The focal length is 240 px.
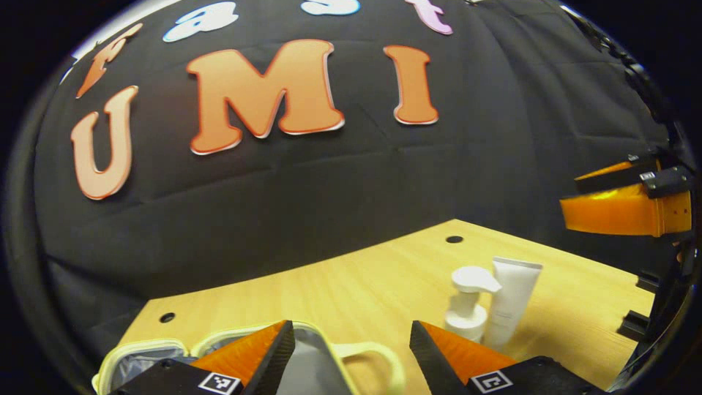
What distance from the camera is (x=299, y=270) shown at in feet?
2.189

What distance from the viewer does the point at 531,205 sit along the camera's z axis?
86.8 cm

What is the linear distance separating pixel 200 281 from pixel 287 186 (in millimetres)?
429

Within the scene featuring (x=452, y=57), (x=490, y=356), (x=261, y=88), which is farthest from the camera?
(x=452, y=57)

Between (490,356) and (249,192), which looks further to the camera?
(249,192)

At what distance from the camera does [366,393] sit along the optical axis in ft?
0.706

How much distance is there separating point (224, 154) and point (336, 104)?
1.073 ft

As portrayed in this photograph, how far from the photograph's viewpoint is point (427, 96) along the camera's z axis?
2.153 ft

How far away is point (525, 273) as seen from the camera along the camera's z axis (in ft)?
0.662

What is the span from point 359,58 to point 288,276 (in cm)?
75.7

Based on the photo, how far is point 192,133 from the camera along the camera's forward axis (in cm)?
47.7

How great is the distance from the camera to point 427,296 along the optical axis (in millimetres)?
453

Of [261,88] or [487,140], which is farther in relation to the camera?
[487,140]

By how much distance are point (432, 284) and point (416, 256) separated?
157 millimetres

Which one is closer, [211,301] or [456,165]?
[211,301]

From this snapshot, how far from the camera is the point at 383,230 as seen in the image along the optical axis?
740mm

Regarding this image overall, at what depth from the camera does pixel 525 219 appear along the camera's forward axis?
87.9cm

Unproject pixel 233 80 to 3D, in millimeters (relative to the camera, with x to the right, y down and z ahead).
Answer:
(-291, -345, 470)

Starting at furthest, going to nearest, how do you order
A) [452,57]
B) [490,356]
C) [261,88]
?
1. [452,57]
2. [261,88]
3. [490,356]

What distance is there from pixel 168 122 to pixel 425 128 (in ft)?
2.423

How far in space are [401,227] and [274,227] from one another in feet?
1.338

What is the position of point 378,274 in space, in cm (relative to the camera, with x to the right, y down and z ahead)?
(7.3, 23.1, 58.7)

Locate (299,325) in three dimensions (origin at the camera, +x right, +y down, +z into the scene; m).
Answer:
(-0.080, 0.221, 0.305)
